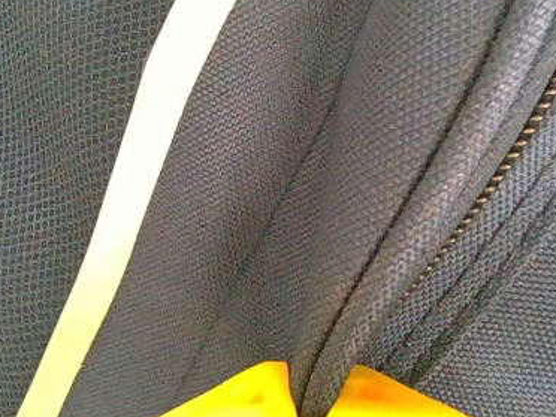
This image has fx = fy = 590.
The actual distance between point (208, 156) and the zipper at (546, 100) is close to 6.5 cm.
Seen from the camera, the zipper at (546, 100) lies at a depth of 7.2 cm.
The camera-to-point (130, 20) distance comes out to 12.3 cm.
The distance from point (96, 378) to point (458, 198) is 9.7 cm.
